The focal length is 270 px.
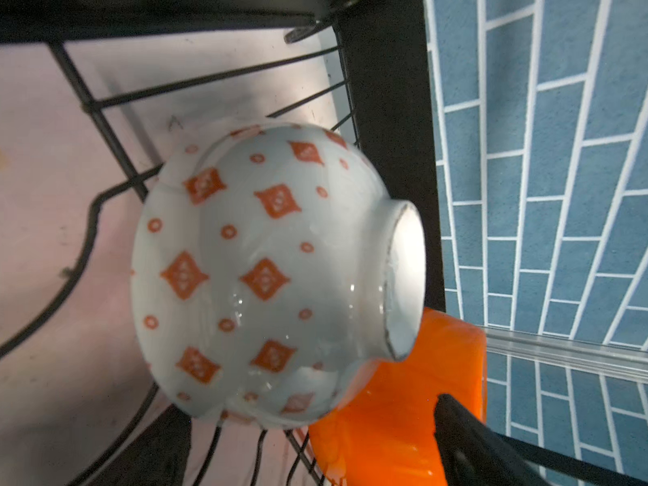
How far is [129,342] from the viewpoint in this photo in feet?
0.30

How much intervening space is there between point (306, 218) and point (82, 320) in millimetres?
78

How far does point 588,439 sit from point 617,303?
0.633ft

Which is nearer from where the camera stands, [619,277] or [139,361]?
[139,361]

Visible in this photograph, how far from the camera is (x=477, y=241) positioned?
424mm

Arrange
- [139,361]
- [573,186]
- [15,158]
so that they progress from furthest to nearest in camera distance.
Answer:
[573,186] > [139,361] > [15,158]

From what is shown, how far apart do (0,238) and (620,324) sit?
64.6cm

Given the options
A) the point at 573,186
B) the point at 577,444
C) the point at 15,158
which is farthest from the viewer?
the point at 577,444

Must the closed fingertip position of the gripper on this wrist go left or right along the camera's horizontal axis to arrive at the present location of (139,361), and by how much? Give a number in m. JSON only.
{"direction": "left", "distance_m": 0.061}

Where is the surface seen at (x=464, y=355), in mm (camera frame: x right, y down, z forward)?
(72, 54, 144)

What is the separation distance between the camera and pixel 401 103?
15.9 cm

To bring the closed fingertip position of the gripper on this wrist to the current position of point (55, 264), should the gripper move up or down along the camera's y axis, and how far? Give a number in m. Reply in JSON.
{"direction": "up", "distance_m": 0.048}

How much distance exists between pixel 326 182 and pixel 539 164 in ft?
1.16

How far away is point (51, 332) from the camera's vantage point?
0.07 meters

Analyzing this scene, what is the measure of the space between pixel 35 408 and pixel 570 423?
0.62 meters

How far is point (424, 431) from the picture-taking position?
126mm

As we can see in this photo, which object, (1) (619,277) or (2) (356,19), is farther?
(1) (619,277)

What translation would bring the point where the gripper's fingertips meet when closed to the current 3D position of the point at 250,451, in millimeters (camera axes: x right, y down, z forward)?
(-33, 50, 48)

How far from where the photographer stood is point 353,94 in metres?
0.17

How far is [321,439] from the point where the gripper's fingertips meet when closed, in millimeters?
68

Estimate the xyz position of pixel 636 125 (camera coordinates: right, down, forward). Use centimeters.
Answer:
(28.7, -10.2, 27.5)

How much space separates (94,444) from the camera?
0.08 m

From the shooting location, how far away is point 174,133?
0.11 meters

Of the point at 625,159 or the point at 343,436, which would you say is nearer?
the point at 343,436

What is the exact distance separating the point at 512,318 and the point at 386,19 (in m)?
0.53

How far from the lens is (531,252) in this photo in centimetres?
40.2

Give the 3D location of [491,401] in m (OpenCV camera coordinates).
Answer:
(0.292, 0.260, 0.488)
